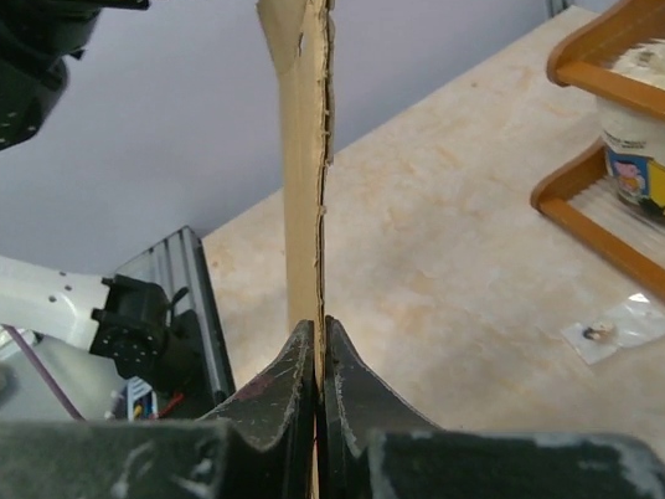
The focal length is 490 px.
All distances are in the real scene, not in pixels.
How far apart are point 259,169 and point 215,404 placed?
414mm

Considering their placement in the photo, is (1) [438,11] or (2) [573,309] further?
(1) [438,11]

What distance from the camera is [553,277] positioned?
474mm

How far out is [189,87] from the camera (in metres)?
0.71

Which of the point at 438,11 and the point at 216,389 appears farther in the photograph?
the point at 438,11

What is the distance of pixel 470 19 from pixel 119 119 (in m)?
0.57

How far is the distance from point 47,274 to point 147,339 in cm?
11.5

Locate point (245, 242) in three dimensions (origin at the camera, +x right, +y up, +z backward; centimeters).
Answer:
(-13.2, 1.0, -73.4)

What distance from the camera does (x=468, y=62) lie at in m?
0.83

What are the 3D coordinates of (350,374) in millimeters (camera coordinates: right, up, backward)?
(4, -25, -99)

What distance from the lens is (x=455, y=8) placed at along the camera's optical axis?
30.28 inches

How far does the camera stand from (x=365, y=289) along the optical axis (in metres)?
0.57

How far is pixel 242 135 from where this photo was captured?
77.6 cm

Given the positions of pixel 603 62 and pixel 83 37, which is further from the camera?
pixel 603 62

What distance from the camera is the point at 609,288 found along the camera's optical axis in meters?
0.44

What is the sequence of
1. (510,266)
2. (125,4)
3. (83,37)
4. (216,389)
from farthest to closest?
(216,389) → (510,266) → (83,37) → (125,4)

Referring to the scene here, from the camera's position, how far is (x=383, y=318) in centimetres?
53.1

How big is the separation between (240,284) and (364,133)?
1.148 feet

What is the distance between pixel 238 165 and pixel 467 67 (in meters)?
0.42

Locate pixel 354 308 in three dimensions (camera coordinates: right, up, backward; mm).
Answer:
(25, -68, -558)

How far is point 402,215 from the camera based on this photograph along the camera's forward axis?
2.051 ft

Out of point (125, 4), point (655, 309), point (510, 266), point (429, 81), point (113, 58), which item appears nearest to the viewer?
point (125, 4)

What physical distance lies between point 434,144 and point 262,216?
0.918 feet
